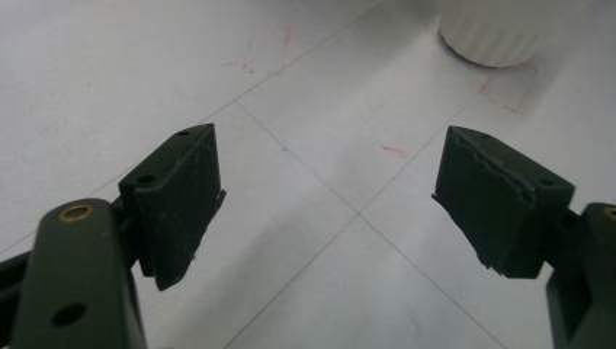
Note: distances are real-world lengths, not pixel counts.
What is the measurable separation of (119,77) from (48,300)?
16.4cm

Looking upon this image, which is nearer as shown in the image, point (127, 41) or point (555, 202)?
point (555, 202)

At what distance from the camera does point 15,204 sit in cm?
14.1

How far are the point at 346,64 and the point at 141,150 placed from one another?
0.414 feet

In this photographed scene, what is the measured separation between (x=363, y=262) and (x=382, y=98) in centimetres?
9.7

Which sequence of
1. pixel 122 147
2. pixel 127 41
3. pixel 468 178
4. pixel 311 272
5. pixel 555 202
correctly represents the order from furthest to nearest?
pixel 127 41 > pixel 122 147 > pixel 311 272 > pixel 468 178 > pixel 555 202

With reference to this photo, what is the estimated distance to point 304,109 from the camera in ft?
0.58

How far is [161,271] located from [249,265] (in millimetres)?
59

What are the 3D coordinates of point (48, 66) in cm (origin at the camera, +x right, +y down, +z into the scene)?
(-15.0, -6.3, 18.1)

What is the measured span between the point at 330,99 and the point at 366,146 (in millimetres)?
36

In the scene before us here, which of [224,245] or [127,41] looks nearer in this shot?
[224,245]

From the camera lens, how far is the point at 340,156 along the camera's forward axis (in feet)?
0.54

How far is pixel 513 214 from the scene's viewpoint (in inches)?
2.89

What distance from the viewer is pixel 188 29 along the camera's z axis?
201 millimetres

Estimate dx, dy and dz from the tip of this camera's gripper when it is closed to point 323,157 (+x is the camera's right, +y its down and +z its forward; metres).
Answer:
(0.003, -0.004, 0.055)

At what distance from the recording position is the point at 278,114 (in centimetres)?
17.3

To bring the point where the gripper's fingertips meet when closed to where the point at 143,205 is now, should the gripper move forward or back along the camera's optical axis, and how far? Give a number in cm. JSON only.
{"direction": "back", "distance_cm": 3.6}

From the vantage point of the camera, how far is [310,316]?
126 millimetres

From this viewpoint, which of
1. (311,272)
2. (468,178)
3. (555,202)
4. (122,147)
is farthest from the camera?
(122,147)

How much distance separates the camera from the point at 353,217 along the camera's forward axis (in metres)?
0.15

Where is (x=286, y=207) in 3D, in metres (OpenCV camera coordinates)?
(-0.010, 0.015, 0.148)

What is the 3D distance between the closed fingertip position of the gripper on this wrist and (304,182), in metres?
0.05

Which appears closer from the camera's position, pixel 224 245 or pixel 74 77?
pixel 224 245

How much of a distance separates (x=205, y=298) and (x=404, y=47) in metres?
0.19

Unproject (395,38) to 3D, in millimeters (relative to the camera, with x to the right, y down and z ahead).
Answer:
(58, -90, 207)

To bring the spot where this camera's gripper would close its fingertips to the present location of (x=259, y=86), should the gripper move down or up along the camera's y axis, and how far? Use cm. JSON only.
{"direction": "up", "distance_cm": 4.6}

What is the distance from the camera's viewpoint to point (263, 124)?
17.0 cm
